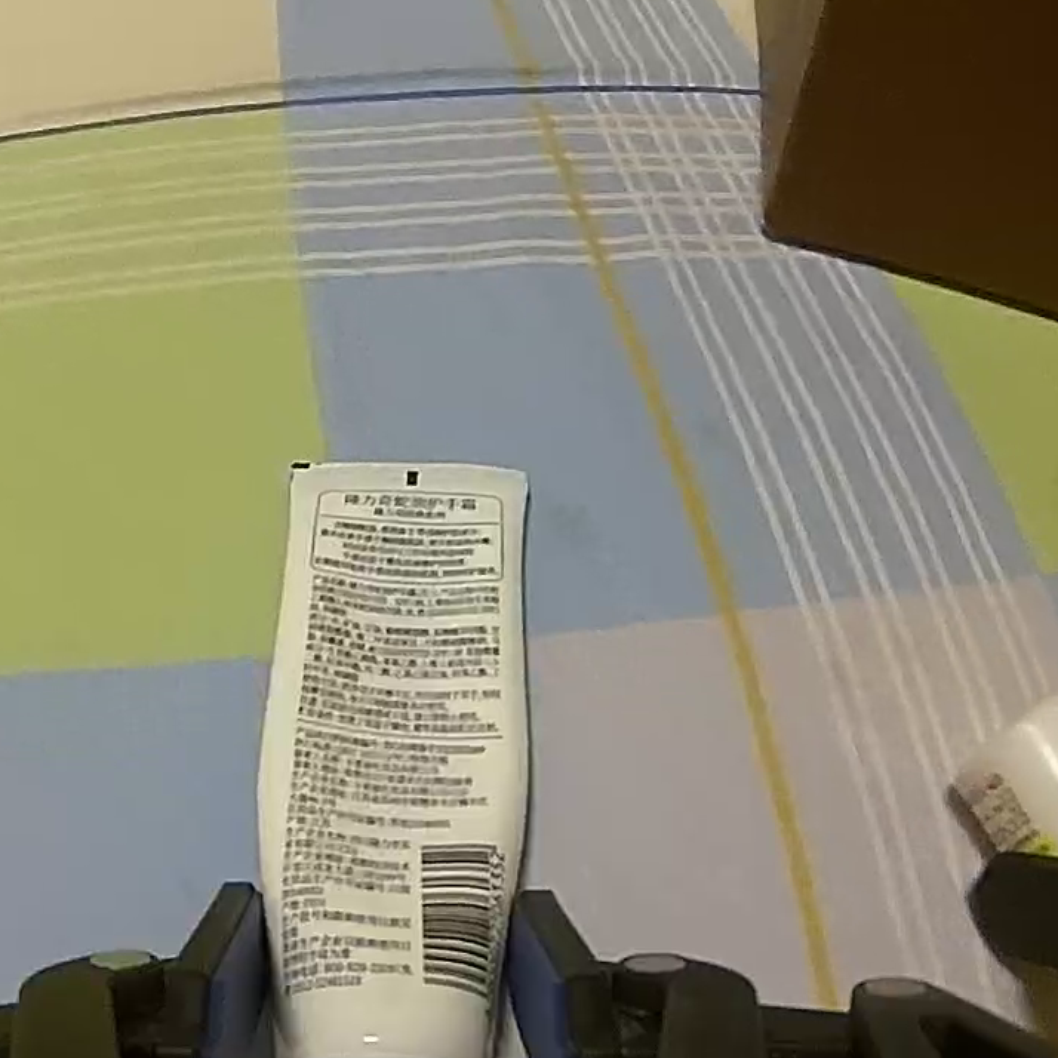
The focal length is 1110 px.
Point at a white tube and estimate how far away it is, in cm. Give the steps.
Position in the image: (393, 757)
Opposite edges: (261, 839), (520, 839)
Span in the image = 520 - 261 = 259 px
Actual span ~ 3.9 cm
Distance = focal length * actual span / span in the image = 1110 * 3.9 / 259 = 16.7 cm
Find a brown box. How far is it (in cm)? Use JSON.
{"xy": [1035, 89], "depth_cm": 19.3}
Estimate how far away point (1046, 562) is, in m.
0.21
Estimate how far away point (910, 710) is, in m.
0.19
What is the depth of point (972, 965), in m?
0.17
